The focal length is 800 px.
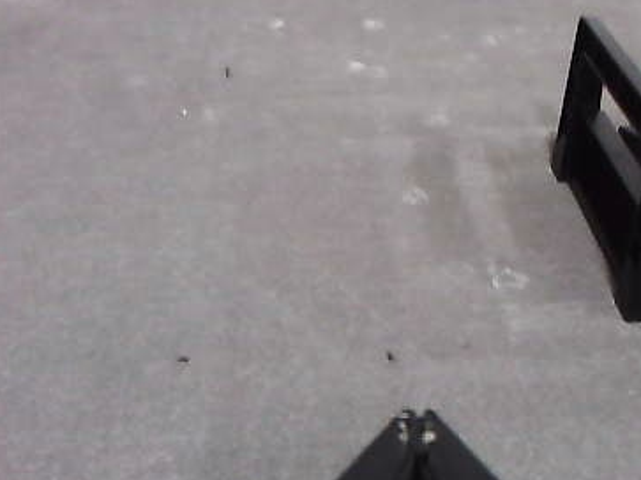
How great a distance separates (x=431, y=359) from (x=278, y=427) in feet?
0.20

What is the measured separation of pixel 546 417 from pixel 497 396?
0.02 meters

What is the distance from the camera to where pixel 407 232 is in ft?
1.15

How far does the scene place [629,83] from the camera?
29.9 centimetres

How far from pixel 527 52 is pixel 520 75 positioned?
3.8 centimetres

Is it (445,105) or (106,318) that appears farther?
(445,105)

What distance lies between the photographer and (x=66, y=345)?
0.30 metres

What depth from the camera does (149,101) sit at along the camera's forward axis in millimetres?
456

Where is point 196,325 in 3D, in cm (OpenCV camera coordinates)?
(-4.5, 3.2, 30.4)

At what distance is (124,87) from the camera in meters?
0.47

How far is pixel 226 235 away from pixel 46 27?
0.873ft

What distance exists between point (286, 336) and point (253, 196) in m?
0.10

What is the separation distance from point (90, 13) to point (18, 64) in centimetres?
8.8

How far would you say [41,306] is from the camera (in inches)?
12.36

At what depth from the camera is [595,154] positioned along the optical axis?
1.135 ft

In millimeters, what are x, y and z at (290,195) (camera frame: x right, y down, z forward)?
(-14, -21, 376)

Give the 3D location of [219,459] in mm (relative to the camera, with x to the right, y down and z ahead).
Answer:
(-31, 68, 251)

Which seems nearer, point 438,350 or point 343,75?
point 438,350

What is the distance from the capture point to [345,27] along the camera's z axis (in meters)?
0.55

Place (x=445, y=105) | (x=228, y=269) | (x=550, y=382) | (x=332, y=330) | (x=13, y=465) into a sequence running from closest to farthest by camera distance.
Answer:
1. (x=13, y=465)
2. (x=550, y=382)
3. (x=332, y=330)
4. (x=228, y=269)
5. (x=445, y=105)

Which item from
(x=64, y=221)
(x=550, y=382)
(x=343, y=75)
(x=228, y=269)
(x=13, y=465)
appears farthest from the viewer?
(x=343, y=75)

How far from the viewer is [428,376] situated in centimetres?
27.8
